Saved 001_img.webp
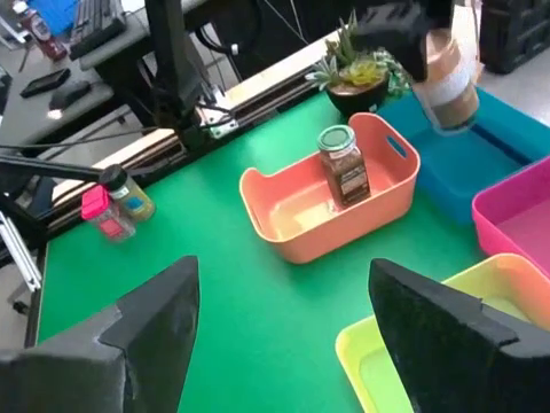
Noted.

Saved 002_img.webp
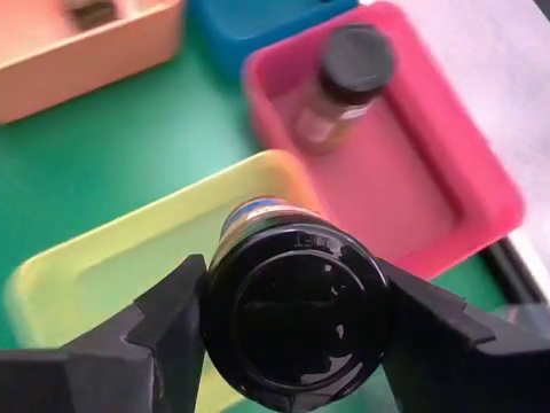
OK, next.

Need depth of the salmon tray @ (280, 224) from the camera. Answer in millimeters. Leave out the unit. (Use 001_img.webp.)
535

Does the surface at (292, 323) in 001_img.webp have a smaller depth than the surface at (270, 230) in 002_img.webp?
no

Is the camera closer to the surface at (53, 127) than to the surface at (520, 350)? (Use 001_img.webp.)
no

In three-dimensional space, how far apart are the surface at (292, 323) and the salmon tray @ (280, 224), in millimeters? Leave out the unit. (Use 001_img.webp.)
149

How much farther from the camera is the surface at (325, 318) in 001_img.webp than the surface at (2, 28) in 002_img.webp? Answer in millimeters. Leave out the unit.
130

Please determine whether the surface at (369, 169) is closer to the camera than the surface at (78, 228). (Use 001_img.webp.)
yes

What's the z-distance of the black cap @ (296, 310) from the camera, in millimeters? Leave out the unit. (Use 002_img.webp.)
83

